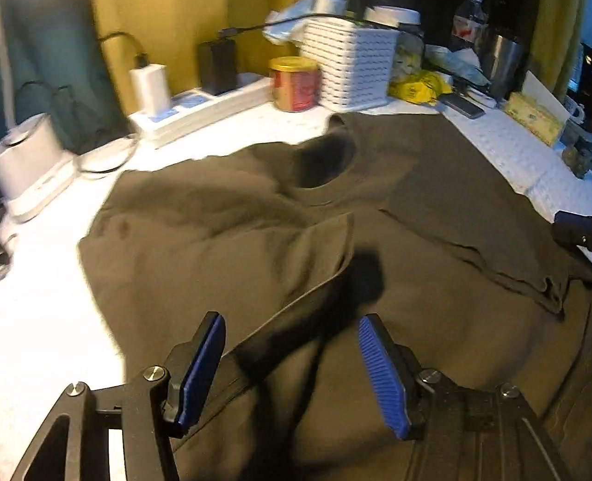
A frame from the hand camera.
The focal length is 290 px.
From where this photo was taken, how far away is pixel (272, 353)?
0.135 m

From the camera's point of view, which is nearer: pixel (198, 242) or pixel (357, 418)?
pixel (357, 418)

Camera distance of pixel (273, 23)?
0.281 m

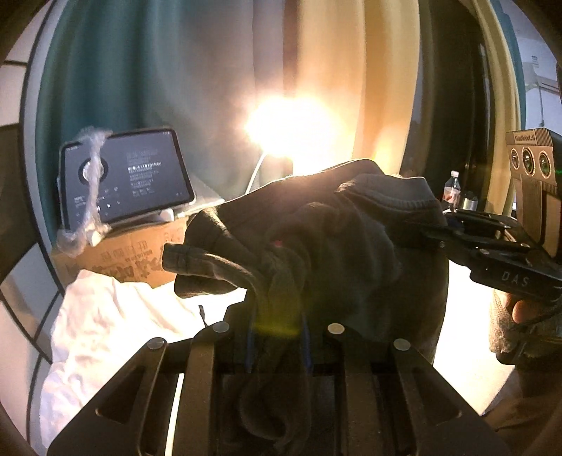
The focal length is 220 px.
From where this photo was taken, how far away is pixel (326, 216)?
0.130 m

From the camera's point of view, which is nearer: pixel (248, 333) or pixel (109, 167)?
pixel (248, 333)

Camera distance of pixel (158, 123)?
0.347 m

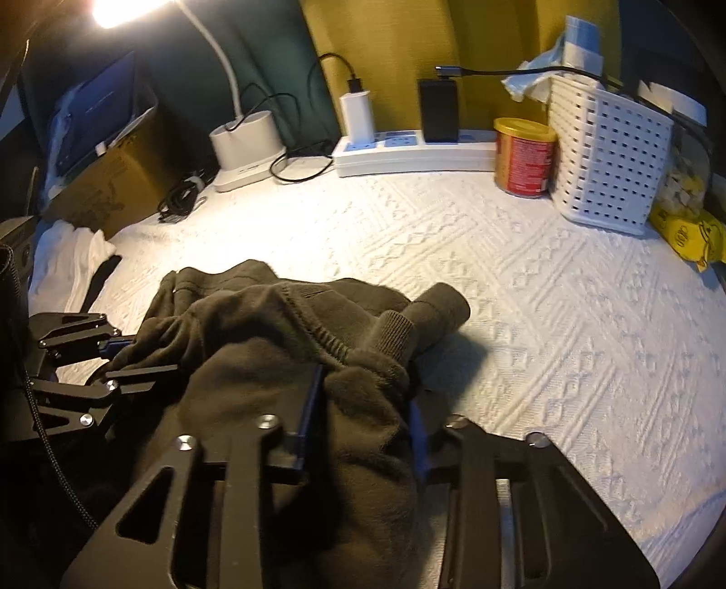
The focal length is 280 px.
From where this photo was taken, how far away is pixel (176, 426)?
0.111 m

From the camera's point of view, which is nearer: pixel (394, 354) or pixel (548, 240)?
pixel (394, 354)

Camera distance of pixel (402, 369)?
0.098 m

